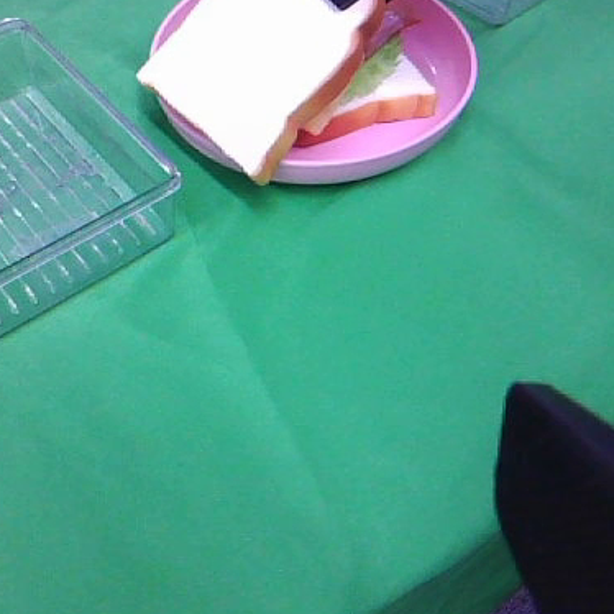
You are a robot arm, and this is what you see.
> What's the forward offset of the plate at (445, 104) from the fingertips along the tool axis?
40.3 centimetres
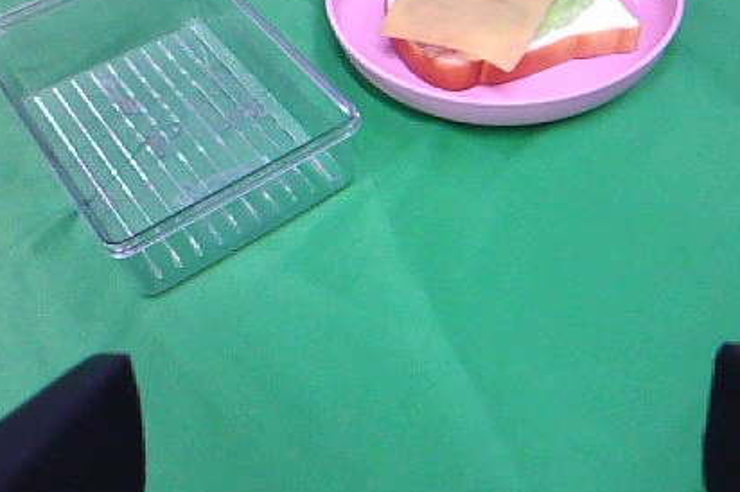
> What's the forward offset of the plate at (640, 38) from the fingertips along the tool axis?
40.6 centimetres
